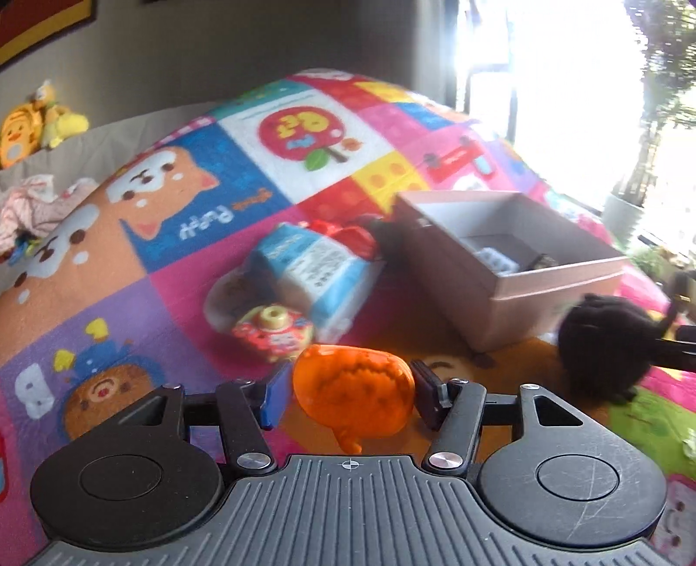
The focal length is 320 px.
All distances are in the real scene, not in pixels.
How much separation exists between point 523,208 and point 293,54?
3.576ft

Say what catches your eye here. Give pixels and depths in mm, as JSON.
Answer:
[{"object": "orange toy", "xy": [353, 398], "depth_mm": 119}]

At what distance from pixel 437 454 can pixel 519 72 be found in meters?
3.128

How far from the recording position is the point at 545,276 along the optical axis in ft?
0.685

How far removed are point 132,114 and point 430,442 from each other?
4.296ft

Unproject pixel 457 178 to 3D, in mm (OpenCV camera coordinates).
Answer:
(178, -177, 489)

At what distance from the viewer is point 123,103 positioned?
2.780ft

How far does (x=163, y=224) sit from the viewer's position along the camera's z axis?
0.307 metres

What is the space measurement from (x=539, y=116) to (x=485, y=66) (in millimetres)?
707

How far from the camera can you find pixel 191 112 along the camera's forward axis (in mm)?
885

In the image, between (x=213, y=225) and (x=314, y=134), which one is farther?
(x=314, y=134)

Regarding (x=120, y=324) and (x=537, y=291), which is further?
(x=120, y=324)

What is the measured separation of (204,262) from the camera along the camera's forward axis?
306 millimetres

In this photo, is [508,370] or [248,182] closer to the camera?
[508,370]

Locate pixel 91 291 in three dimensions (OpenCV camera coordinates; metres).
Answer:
(-0.241, 0.004, 0.236)

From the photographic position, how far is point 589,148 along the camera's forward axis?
1906 mm

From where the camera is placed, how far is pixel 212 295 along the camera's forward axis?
0.953 feet

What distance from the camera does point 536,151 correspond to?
2.404 m
